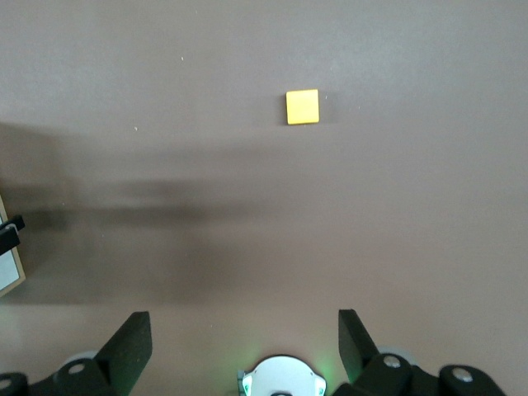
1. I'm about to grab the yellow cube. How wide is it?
Best guess: 4.9 centimeters.
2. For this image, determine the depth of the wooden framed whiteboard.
Looks like 67.8 centimeters.
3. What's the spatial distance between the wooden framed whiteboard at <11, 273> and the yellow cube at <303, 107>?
Straight line: 69.8 centimeters.
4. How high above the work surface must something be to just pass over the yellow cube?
Its top is 3.8 centimeters up.
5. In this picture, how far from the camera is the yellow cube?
Maybe 51.8 centimeters.
